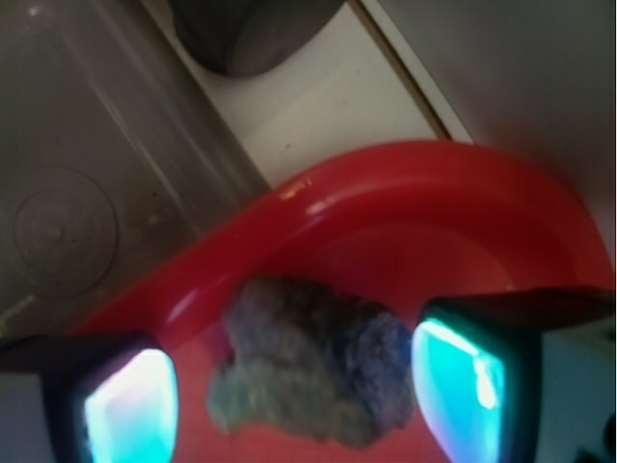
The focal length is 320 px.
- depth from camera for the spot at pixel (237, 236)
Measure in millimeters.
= 77
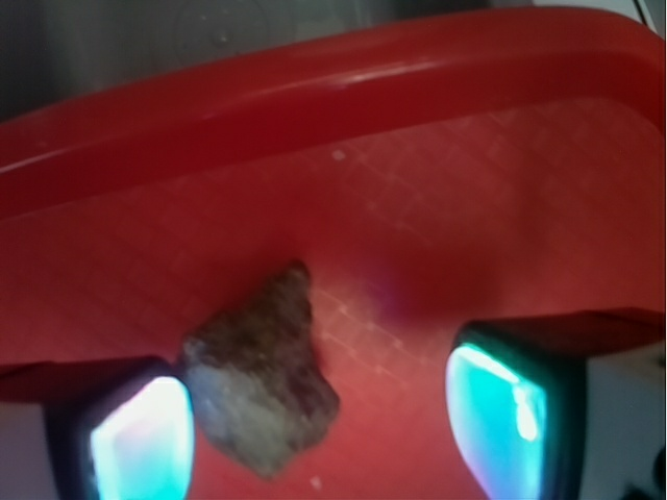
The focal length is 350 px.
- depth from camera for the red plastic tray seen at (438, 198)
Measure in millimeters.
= 97
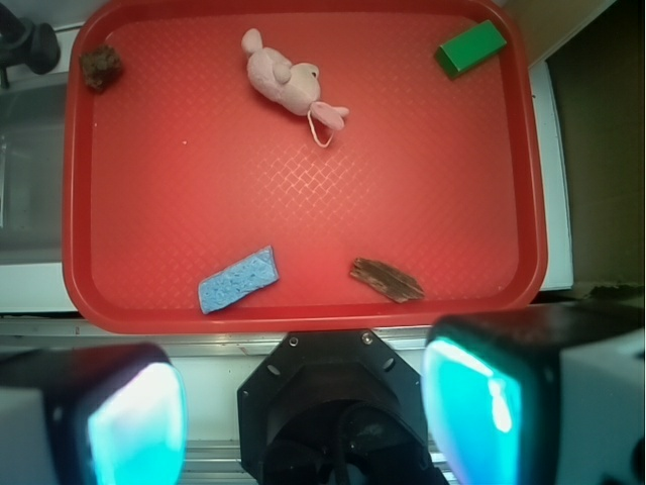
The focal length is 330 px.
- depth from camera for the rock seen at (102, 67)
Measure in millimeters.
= 280
